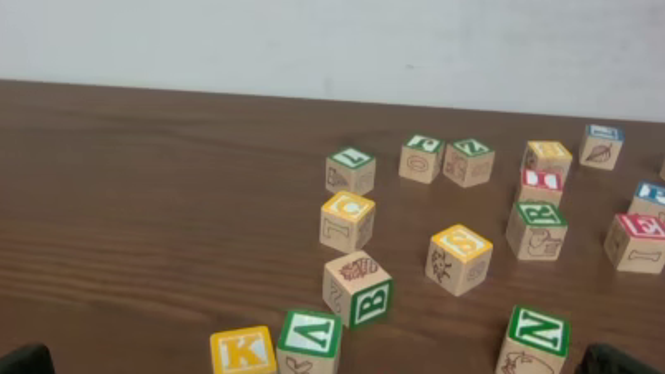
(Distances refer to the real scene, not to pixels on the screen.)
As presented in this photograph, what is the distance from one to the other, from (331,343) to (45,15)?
0.535 m

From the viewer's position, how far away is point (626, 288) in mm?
366

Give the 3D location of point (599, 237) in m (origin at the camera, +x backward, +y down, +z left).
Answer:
(-0.415, 0.038, -0.202)

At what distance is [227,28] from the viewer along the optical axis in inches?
23.25

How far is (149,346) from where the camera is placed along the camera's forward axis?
303 millimetres

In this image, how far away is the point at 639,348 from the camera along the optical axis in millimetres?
322

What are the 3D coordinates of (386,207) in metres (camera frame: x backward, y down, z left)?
(-0.436, 0.017, -0.043)

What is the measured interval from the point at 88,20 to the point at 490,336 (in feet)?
1.764

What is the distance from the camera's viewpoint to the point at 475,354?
312mm

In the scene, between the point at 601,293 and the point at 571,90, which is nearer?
the point at 601,293

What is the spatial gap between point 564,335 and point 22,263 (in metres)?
0.343

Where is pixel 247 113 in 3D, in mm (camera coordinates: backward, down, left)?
(-581, -80, 93)

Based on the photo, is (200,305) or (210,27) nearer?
(200,305)

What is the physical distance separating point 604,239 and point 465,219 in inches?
4.09

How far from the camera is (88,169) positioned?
468mm

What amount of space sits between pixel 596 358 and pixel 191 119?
52.0cm

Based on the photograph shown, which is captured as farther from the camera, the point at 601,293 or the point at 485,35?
the point at 485,35

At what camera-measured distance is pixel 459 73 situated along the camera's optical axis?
599 millimetres

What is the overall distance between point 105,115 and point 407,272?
37.6 centimetres

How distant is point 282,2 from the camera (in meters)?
0.572

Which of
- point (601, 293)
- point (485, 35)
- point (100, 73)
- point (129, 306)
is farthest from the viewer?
point (100, 73)

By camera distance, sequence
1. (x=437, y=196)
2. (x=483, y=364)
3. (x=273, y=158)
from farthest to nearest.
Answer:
(x=273, y=158), (x=437, y=196), (x=483, y=364)

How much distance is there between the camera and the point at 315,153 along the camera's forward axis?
0.512 m
